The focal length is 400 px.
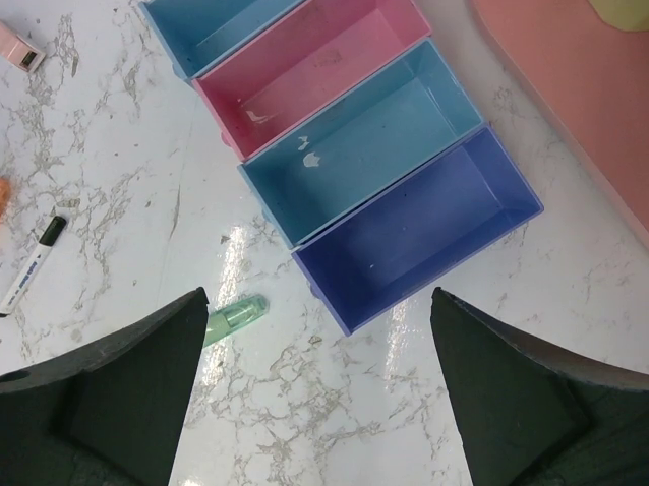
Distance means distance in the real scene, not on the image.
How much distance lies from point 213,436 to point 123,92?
0.349 m

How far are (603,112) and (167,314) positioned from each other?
0.350 m

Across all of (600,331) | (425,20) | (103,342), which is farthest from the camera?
(600,331)

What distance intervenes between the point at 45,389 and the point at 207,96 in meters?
0.273

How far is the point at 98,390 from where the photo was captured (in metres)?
0.077

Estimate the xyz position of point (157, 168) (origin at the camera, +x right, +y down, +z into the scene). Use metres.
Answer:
(-0.162, -0.073, 0.384)

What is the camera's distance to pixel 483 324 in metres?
0.105

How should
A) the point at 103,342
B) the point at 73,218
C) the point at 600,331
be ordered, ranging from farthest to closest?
the point at 73,218 > the point at 600,331 > the point at 103,342

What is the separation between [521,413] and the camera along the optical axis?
8.3 cm

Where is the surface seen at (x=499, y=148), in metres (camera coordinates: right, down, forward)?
(0.122, -0.066, 0.277)

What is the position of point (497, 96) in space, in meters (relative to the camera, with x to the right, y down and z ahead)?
(0.151, -0.128, 0.344)

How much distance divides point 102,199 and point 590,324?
468mm

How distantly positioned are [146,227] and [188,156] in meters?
0.081

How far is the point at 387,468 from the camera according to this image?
1.202 ft

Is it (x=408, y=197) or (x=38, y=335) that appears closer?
(x=408, y=197)

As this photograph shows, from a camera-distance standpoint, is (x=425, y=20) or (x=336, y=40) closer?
(x=425, y=20)

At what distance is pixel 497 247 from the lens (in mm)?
348

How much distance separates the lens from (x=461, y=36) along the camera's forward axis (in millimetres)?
346

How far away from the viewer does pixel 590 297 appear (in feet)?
1.117

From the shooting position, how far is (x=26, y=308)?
40.7 cm

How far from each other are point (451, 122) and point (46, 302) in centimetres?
43.3

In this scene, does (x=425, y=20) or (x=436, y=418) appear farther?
(x=436, y=418)

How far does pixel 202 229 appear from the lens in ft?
1.248
